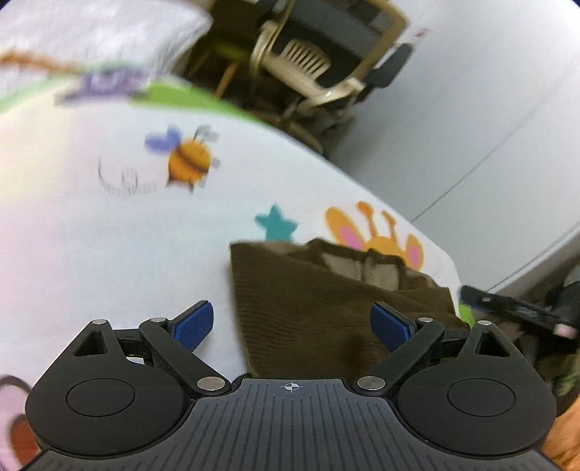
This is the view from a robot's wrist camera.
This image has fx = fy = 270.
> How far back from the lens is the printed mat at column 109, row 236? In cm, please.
14.7
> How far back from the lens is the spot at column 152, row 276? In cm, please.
15.3
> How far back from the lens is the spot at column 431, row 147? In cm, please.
92.8
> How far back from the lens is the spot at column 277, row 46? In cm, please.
89.4
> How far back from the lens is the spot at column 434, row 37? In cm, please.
91.0
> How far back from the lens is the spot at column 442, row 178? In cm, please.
87.1
